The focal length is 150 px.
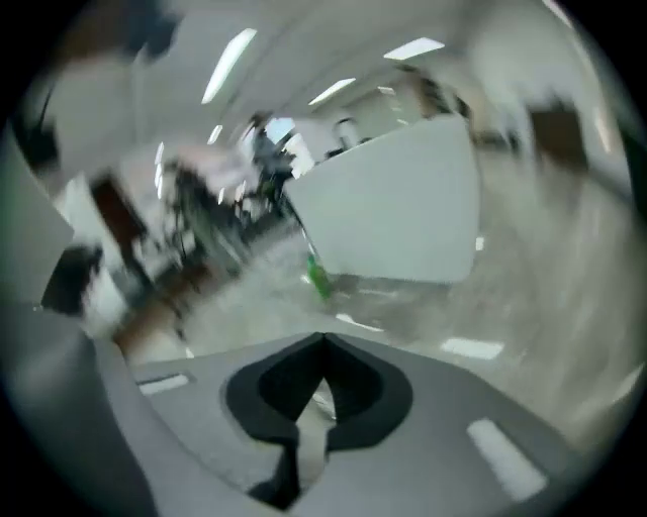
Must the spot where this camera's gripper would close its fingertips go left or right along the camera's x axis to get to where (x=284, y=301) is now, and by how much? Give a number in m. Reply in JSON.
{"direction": "left", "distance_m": 0.226}

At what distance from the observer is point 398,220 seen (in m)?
0.485

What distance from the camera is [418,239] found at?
1.606 ft

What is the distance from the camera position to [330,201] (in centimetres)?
57.2

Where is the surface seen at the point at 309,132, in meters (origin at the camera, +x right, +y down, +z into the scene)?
(-0.558, -4.572, 4.667)

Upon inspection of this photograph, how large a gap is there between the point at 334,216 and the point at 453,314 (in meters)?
0.570

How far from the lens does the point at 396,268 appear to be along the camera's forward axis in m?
0.621

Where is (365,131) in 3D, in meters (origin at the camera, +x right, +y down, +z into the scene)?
(1.390, -4.325, 4.285)

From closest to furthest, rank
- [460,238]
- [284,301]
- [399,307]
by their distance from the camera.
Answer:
[460,238] → [399,307] → [284,301]

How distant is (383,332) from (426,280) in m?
0.294

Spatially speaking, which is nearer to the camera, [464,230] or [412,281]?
[464,230]

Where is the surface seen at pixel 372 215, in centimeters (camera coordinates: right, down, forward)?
(17.1, -15.0, 52.5)

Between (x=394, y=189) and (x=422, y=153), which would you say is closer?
(x=422, y=153)

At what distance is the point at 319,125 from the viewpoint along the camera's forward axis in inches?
181.84

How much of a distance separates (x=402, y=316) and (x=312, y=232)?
538 millimetres

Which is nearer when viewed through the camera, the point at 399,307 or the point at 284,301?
the point at 399,307

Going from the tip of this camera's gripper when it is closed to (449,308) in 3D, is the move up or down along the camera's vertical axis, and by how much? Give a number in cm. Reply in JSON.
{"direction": "down", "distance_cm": 12.4}

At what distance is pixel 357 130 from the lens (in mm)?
4375

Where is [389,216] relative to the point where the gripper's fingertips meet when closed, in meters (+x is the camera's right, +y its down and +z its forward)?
(0.230, -0.193, 0.387)

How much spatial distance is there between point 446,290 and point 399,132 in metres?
0.553

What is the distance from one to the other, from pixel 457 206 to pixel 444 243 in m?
0.140

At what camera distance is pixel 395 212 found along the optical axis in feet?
1.549

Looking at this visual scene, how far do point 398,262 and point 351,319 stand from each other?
306mm

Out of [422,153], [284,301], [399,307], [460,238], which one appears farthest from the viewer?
[284,301]

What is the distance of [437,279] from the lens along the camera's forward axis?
1.768 ft

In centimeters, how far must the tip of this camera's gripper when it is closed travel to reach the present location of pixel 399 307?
52.7

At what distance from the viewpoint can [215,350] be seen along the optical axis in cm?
67.3
